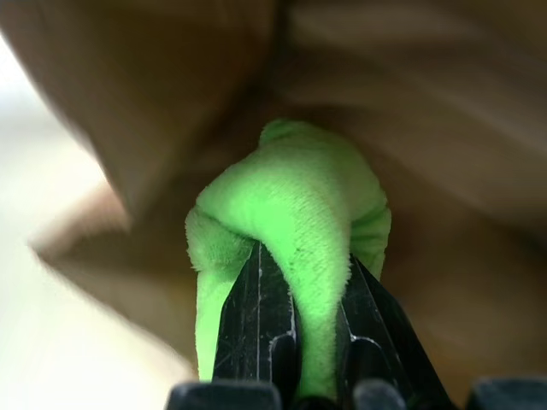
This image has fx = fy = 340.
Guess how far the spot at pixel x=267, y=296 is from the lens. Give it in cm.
6.4 cm from the camera.
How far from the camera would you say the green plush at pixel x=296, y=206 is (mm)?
That's 69 mm.
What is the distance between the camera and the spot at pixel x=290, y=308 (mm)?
About 62 mm.
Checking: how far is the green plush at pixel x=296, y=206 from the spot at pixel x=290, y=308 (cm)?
I'd say 2.0 cm.
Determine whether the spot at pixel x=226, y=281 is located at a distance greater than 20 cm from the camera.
No
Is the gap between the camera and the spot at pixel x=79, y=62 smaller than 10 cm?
Yes
